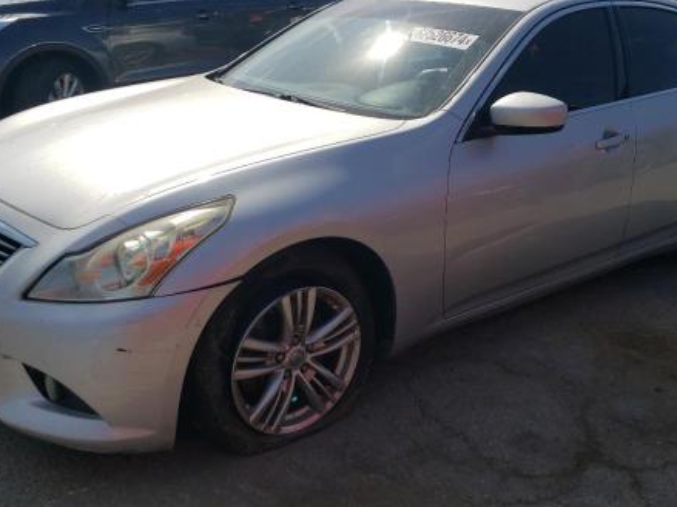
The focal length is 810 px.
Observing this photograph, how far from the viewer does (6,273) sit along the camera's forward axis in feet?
8.47

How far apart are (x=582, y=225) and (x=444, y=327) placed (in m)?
0.92

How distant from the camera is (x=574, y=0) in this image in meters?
3.89

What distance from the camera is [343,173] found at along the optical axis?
292cm

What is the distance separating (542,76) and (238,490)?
2207mm

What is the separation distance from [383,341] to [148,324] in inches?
42.8

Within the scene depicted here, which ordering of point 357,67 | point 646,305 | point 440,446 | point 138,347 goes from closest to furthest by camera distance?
1. point 138,347
2. point 440,446
3. point 357,67
4. point 646,305

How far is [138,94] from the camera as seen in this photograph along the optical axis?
13.0ft

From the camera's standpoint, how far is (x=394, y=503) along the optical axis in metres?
2.73

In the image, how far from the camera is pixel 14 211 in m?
2.76

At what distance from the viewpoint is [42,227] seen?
2642 mm

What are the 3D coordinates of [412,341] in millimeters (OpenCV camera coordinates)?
(302, 356, 3309)

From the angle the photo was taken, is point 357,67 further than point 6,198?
Yes

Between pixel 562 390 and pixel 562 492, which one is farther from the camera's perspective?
pixel 562 390

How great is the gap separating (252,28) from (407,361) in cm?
495

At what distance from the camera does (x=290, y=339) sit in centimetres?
289

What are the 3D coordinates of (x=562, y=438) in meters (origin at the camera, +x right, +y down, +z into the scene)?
(0.87, 0.72, 3.17)

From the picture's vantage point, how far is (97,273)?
2.52 meters

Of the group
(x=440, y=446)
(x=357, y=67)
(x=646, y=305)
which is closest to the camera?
(x=440, y=446)

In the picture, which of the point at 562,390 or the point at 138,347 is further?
the point at 562,390

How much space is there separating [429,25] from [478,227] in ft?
3.50

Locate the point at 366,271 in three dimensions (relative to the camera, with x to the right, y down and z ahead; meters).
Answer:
(0.11, 0.07, 3.09)

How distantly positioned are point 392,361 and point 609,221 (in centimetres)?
130
